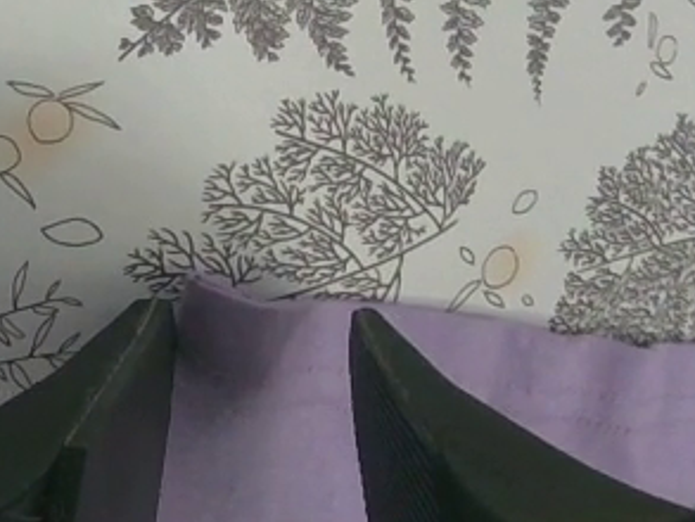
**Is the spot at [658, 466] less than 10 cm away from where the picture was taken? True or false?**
false

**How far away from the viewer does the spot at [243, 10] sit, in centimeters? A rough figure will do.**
Roughly 14 cm from the viewpoint.

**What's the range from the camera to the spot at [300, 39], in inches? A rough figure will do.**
Maybe 6 in.

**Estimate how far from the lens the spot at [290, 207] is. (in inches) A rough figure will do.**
6 in, roughly.

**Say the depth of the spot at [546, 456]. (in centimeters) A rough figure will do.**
Its depth is about 9 cm.

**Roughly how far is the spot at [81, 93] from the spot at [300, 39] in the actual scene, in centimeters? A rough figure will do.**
Around 4 cm.

